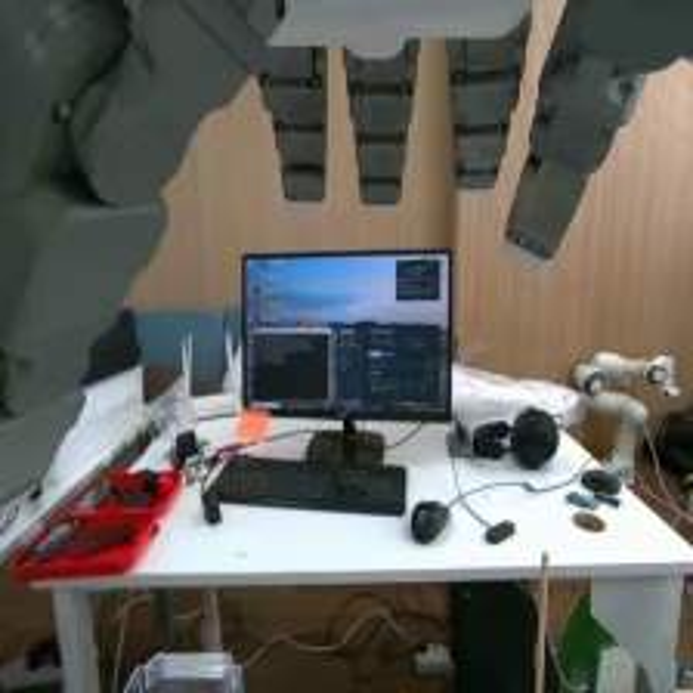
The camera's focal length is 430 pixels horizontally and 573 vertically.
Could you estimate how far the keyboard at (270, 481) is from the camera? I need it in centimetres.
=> 97.5 cm
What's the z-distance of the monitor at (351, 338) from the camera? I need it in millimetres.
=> 1082 mm
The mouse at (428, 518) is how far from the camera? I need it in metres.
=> 0.805 m
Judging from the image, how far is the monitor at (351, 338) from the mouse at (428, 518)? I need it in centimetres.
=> 40.8 cm
